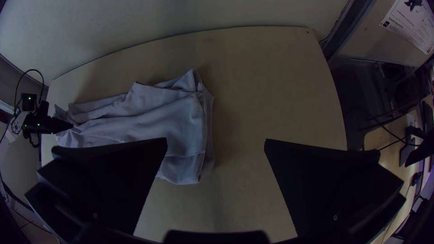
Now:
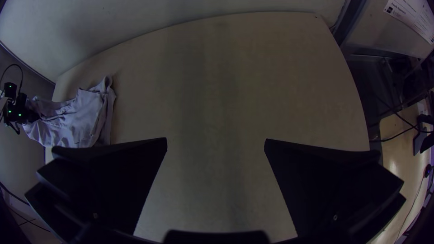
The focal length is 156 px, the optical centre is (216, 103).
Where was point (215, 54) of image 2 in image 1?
[204, 72]
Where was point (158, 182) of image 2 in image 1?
[152, 191]
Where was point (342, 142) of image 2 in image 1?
hidden
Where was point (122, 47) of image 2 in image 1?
[114, 57]
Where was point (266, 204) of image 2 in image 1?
[248, 213]
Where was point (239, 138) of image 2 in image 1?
[224, 156]
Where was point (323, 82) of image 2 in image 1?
[307, 103]
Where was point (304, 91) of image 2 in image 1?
[287, 112]
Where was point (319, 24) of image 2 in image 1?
[310, 40]
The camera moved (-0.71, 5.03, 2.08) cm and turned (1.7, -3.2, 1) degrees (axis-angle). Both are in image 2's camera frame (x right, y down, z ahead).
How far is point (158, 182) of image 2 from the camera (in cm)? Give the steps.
Same point in image 1: (152, 191)
Lens distortion: too large to triangulate
Depth by eye ≈ 26.5 cm
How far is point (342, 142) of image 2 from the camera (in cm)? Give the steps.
Same point in image 1: hidden, so can't triangulate
Depth by eye ≈ 22.9 cm
